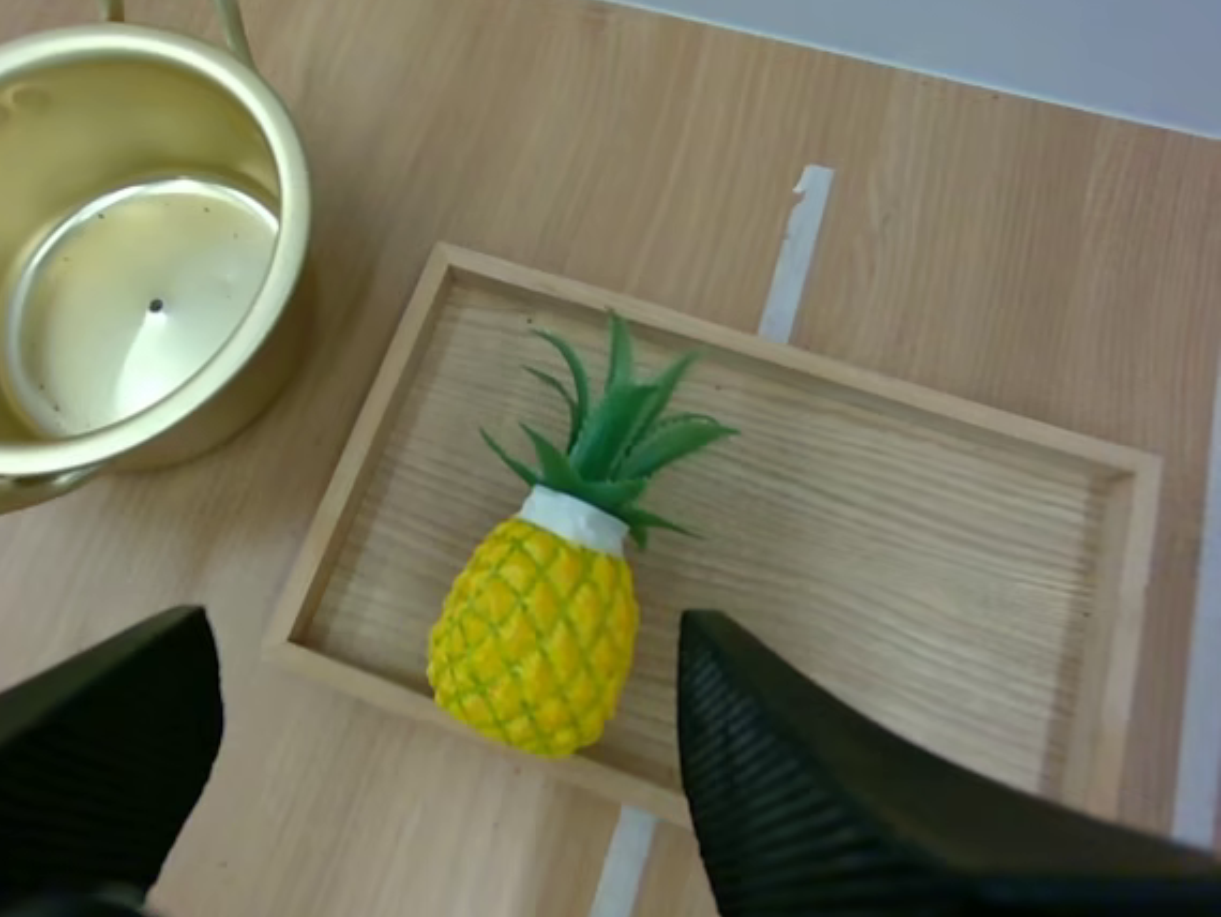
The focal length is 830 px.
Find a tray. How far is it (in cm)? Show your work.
Location: (920, 543)
Edge pixels: (339, 466), (1130, 707)
Size in pixels = √((1130 - 339)² + (707 - 466)²) = 827 px
Physical size ≈ 26.1 cm
Depth = focal length · physical size / size in pixels = 830 · 26.1 / 827 = 26.2 cm
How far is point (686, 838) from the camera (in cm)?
26.6
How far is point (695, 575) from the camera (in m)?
0.28
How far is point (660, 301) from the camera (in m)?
0.33
